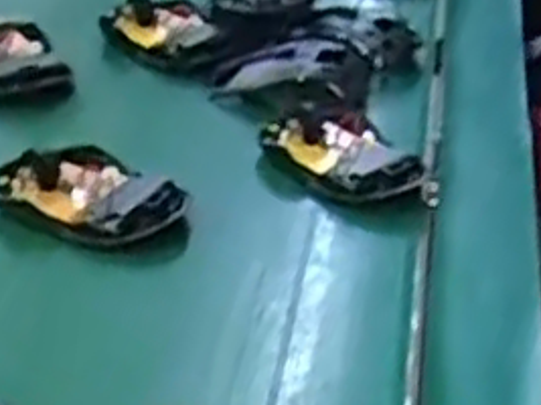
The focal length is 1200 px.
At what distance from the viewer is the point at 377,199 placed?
59.1 centimetres

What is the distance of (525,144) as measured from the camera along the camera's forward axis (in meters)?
0.65

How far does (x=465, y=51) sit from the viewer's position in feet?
2.49

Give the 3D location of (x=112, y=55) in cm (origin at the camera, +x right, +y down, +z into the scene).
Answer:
(-9.1, -8.6, 74.0)

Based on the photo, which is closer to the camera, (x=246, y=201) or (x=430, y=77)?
(x=246, y=201)

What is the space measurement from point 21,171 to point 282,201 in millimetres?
124

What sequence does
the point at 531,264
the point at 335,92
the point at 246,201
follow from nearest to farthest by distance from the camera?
the point at 531,264, the point at 246,201, the point at 335,92

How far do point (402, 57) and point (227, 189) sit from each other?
17.3 cm

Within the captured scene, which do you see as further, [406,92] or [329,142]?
[406,92]

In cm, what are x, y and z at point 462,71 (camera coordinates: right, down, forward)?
(11.9, -8.1, 74.2)

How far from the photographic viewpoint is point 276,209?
600 millimetres

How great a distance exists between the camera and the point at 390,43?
72.9cm

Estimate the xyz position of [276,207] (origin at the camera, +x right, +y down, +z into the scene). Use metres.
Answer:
(0.003, 0.003, 0.602)

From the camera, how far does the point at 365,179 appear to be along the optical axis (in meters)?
0.60

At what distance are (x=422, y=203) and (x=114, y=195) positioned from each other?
0.497ft

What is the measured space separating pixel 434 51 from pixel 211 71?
14.5cm

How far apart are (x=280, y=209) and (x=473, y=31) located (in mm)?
242

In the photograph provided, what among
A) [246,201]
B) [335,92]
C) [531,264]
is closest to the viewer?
[531,264]

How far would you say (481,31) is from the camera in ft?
2.52

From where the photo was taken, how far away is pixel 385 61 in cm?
72.5

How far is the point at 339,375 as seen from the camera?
19.10 inches

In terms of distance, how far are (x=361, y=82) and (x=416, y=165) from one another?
0.10 meters

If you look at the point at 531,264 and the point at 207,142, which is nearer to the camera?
the point at 531,264
